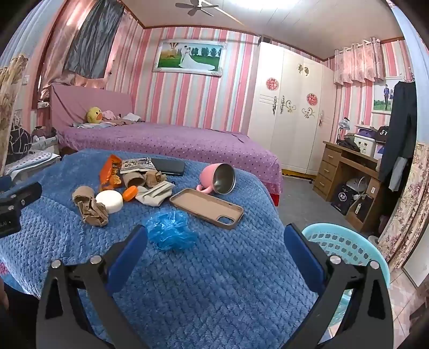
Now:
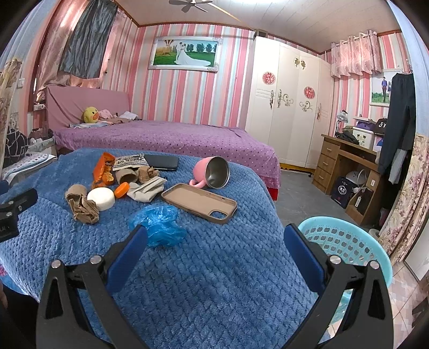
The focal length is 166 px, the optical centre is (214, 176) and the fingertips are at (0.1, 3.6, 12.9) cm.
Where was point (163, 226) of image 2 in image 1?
[177, 231]
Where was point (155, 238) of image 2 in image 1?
[168, 242]
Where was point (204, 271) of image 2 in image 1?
[214, 274]
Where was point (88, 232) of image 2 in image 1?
[97, 235]
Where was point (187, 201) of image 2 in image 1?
[195, 206]
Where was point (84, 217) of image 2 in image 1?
[93, 220]
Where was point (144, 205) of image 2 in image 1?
[154, 209]
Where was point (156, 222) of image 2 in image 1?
[169, 227]
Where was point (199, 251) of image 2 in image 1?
[209, 255]
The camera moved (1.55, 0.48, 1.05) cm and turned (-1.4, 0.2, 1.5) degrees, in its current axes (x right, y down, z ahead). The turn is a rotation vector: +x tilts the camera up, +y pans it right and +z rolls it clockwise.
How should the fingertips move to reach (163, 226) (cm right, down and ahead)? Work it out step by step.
Match in image 1: (177, 231)
Lens distortion: too large to triangulate
Estimated depth: about 19.3 cm
Right of the camera: about -6.4 cm
Down from the camera: about 6.3 cm
From the fingertips = (right, down, depth) - fingertips = (-6.4, 6.3, 19.3) - (0.1, 3.6, 12.9) = (-6.5, 2.7, 6.4) cm
Between the fingers? no
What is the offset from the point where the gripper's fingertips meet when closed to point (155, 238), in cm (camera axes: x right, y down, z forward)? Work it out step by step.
Match in image 1: (168, 242)
Lens distortion: too large to triangulate
Estimated depth: about 18.4 cm
Right of the camera: about -7.2 cm
Down from the camera: about 7.6 cm
From the fingertips = (right, down, depth) - fingertips = (-7.2, 7.6, 18.4) - (0.1, 3.6, 12.9) = (-7.3, 4.0, 5.5) cm
Between the fingers? no
